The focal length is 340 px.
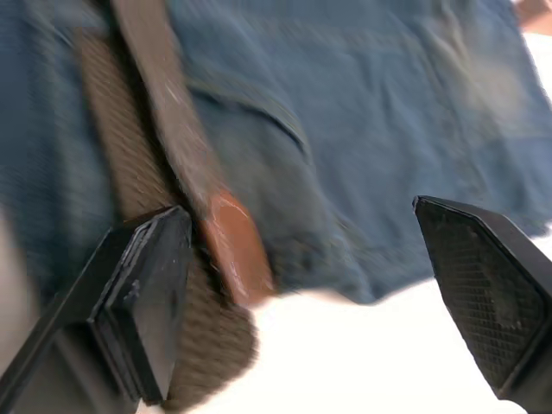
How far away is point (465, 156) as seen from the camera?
9.15 inches

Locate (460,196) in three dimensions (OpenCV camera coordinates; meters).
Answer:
(0.118, -0.007, 0.216)

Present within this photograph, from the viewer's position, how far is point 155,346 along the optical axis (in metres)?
0.065

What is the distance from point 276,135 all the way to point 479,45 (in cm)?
25.2

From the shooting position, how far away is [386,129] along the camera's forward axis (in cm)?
20.6

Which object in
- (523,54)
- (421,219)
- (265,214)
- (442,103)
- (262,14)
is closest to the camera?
(421,219)

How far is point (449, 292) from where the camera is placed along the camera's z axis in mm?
85

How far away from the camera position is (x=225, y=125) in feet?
0.445

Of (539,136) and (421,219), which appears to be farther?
(539,136)

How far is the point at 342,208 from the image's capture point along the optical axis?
0.163m

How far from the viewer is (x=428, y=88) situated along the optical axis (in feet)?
0.790

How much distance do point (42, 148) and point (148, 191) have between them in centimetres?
3.5

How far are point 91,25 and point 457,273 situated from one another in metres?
0.137

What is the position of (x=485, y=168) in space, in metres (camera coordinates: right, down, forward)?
(0.148, -0.027, 0.237)

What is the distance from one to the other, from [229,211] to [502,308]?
2.95 inches

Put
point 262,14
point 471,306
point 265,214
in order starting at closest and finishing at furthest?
point 471,306 → point 265,214 → point 262,14

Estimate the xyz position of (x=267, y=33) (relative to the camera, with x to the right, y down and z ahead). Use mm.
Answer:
(-5, -94, 182)

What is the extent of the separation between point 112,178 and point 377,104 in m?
0.165

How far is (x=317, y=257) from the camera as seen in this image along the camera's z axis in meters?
0.130

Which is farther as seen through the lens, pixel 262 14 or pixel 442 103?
pixel 442 103

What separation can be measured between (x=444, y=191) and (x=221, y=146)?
150mm

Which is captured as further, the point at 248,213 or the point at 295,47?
the point at 295,47

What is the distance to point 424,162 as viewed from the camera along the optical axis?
0.696 feet
